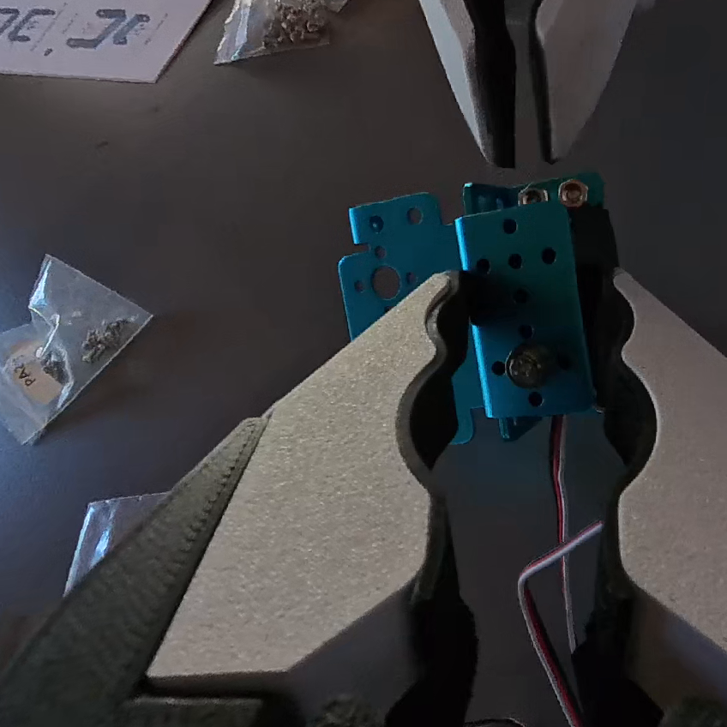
Determine whether the point at 450,229 or the point at 672,674 is closer to the camera.
The point at 672,674

Determine whether the blue metal bracket assembly @ 520,320 or the point at 322,435 is closer to the camera.
The point at 322,435

Determine whether the point at 103,287 or the point at 621,387 is closer to the camera.
The point at 621,387

Determine whether the point at 488,29 or the point at 81,459 is closer to the camera.
The point at 488,29

Compute the norm of the vector from the point at 672,674 to the blue metal bracket assembly @ 520,320. Use m.
About 0.082 metres

How much is the distance from the point at 488,29 to the point at 322,435? Use m.
About 0.102 metres

